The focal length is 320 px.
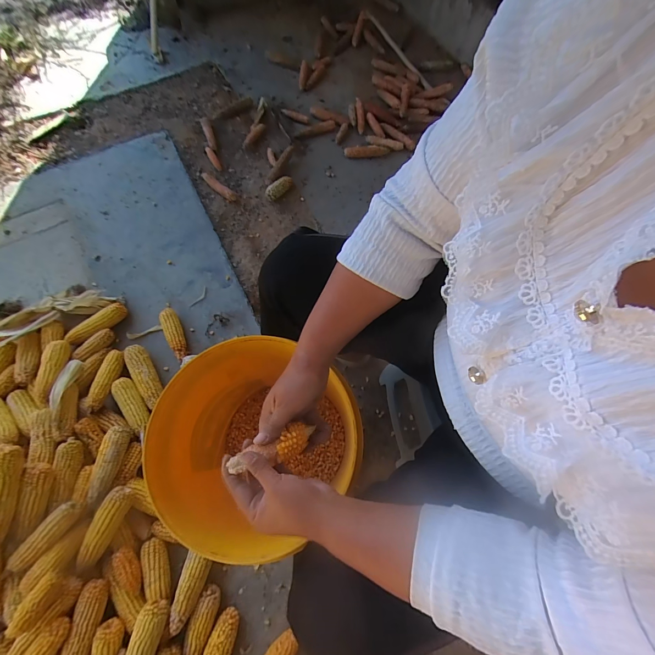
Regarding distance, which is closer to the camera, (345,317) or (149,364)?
(345,317)

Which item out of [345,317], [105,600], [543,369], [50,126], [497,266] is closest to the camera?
[543,369]

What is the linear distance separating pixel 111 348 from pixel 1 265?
1.625 ft

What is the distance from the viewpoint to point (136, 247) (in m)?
0.96

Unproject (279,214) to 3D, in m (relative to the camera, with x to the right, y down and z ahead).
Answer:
(-0.149, -0.351, 0.986)

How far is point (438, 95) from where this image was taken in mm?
1073

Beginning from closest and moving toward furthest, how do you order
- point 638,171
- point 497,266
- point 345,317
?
point 638,171 → point 497,266 → point 345,317

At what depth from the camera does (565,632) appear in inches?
8.23

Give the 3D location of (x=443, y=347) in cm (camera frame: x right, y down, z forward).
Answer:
(13.9, 2.4, 38.0)

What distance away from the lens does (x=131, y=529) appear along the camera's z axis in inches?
27.63

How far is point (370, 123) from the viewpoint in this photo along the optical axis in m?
1.07

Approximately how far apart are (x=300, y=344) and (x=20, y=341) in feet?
2.93

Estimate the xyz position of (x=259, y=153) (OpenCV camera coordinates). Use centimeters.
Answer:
(-22.4, -57.5, 104.5)

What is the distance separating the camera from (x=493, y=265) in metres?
0.23

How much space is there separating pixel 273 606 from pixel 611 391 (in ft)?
2.58

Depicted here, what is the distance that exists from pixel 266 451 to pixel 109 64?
5.358 feet

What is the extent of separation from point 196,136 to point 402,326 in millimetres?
1043

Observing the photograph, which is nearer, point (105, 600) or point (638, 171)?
point (638, 171)

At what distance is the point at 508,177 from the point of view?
0.20 metres

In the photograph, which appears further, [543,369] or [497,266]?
[497,266]

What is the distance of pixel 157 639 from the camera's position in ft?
1.97

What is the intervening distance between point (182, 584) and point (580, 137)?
87.3 cm

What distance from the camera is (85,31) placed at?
1.30 meters
